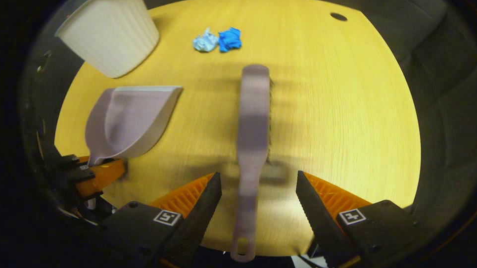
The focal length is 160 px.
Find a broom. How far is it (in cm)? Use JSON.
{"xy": [252, 133], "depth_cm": 16.7}
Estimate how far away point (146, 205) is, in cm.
6.7
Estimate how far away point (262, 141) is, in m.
0.17
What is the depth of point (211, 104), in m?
0.22
